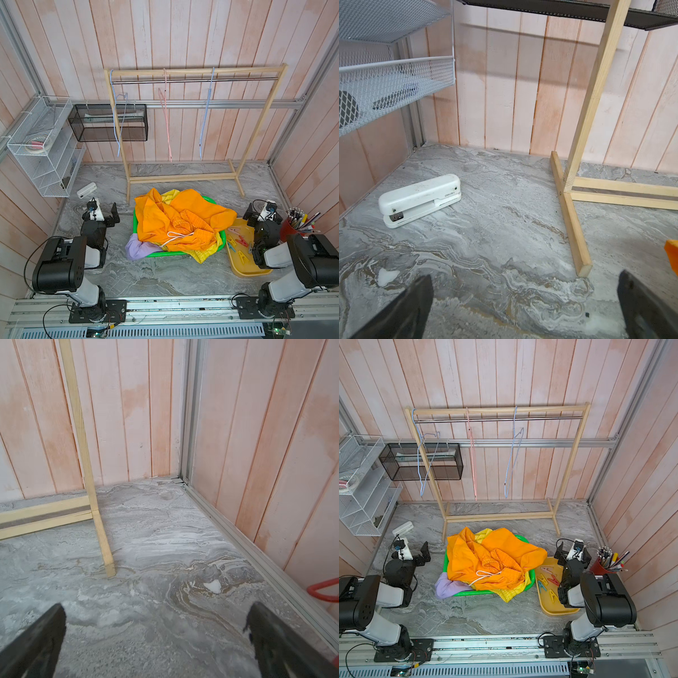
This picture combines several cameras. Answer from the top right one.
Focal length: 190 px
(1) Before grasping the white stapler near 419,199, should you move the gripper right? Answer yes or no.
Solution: no
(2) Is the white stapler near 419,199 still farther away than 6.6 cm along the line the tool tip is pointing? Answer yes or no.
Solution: yes
